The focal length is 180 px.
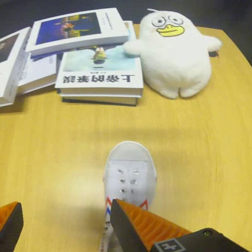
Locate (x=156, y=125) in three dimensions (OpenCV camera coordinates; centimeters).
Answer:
(6.2, -0.2, 37.2)

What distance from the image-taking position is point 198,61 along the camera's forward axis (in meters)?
0.31

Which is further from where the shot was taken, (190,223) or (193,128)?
(193,128)

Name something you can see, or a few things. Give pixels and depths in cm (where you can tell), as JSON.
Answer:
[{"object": "white lace-up canvas shoe", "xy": [129, 178]}, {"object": "round light-wood worktop", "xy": [206, 158], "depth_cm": 34.6}, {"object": "white duck plush", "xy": [175, 54], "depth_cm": 30.9}]

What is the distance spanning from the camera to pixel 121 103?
15.31 inches

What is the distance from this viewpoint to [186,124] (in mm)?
373

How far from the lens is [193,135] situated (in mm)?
364

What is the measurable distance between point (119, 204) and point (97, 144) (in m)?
0.22

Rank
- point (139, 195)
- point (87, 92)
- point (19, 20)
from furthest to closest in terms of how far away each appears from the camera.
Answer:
1. point (19, 20)
2. point (87, 92)
3. point (139, 195)

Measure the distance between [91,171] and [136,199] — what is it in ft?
0.36

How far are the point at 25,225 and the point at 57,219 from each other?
0.244ft

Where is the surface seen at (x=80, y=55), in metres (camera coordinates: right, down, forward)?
(-0.088, -0.177, 0.369)

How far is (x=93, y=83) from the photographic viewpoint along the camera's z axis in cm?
32.9

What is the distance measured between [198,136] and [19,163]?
381mm

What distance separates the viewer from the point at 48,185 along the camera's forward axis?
1.054 feet

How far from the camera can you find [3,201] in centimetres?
30.0

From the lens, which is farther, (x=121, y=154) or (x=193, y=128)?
(x=193, y=128)

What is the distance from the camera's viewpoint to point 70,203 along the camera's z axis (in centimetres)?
31.0
